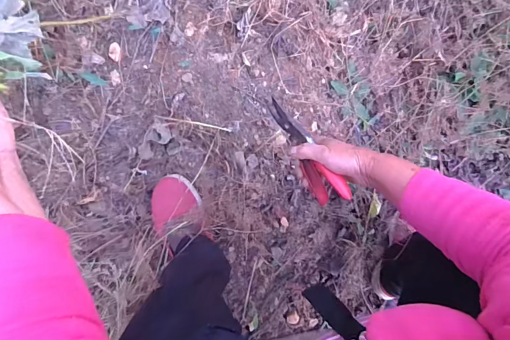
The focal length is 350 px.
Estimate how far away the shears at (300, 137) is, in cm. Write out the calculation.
Edge pixels: (273, 97), (340, 197)
True size across the line of sight ≈ 19.0 cm
Apparent size = sqrt((340 - 273)^2 + (197 - 97)^2) = 120 px
Distance = focal length * true size / apparent size = 350 * 19.0 / 120 = 55.4 cm
